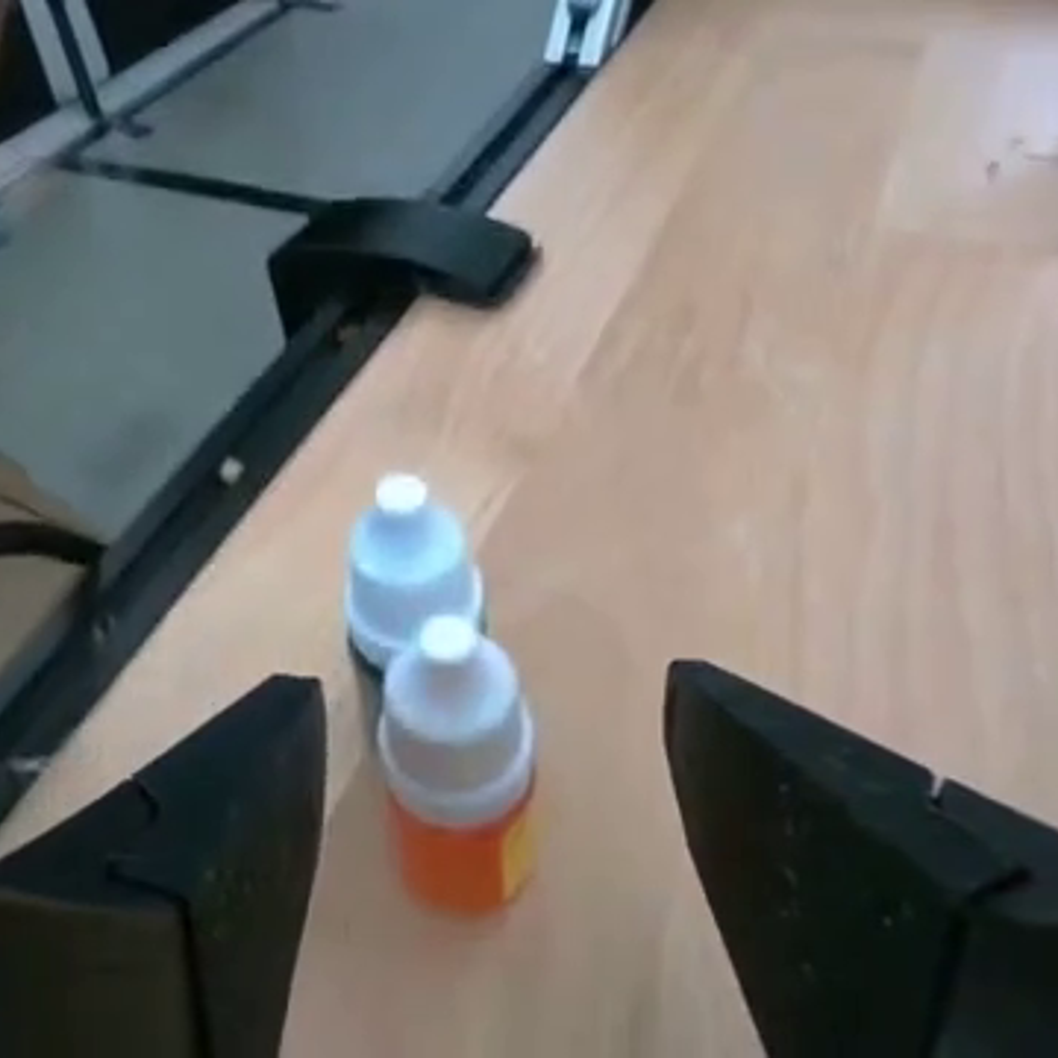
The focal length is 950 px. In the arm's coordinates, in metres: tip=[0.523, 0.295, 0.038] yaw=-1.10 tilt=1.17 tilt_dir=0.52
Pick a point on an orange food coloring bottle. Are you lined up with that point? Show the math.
Orange food coloring bottle: pixel (456, 780)
Where the gripper would land if lowered vertically: (499, 695)
Gap right in the image ≈ -0.005 m
Gap up in the image ≈ -0.011 m
Image right, in the arm's axes = (cos(yaw), sin(yaw)) = (cos(-1.10), sin(-1.10)) = (0.454, -0.891)
Image up, in the arm's axes = (-sin(yaw), cos(yaw)) = (0.891, 0.454)
Move = gap right × image right + gap up × image up = -0.005 × (0.454, -0.891) + (-0.011) × (0.891, 0.454) = (-0.012, -0.001) m
Goal = tip + move = (0.523, 0.295) + (-0.012, -0.001) = (0.511, 0.294) m
Length of the move = √((-0.012)² + (-0.001)²) = 0.012 m
Lined up (within 0.02 m)? 0.012 < 0.02, so yes
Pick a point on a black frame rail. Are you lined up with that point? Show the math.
Black frame rail: pixel (345, 327)
Where the gripper would land if lowered vertically: (499, 695)
Gap right in the image ≈ -0.028 m
Gap up in the image ≈ 0.125 m
Image right, in the arm's axes = (cos(yaw), sin(yaw)) = (cos(-1.10), sin(-1.10)) = (0.454, -0.891)
Image up, in the arm's axes = (-sin(yaw), cos(yaw)) = (0.891, 0.454)
Move = gap right × image right + gap up × image up = -0.028 × (0.454, -0.891) + 0.125 × (0.891, 0.454) = (0.099, 0.082) m
Goal = tip + move = (0.523, 0.295) + (0.099, 0.082) = (0.622, 0.377) m
Length of the move = √(0.099² + 0.082²) = 0.129 m
Lined up (within 0.02 m)? 0.129 ≥ 0.02, so no
